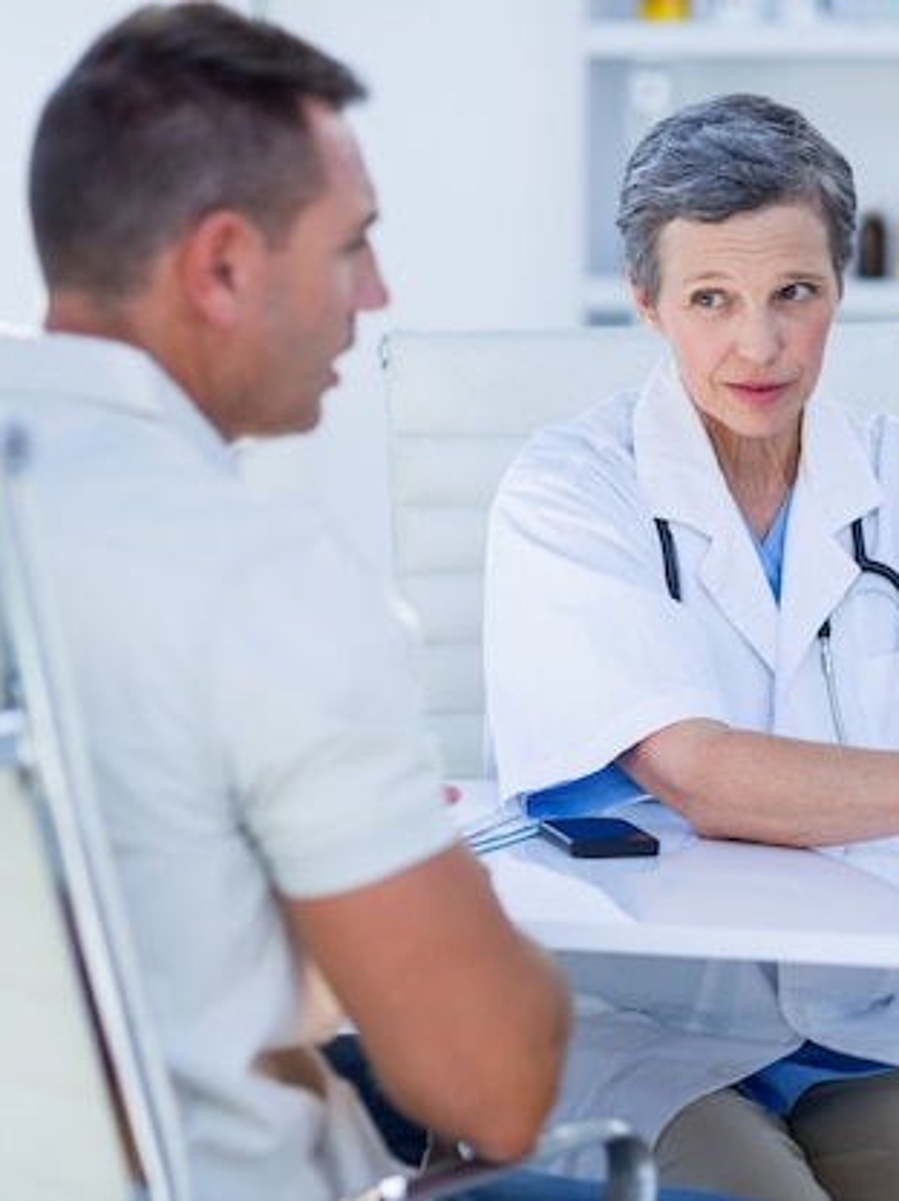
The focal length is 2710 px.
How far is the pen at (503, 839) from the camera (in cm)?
196.3
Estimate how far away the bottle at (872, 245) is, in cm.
393.9
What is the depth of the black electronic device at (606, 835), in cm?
191.1
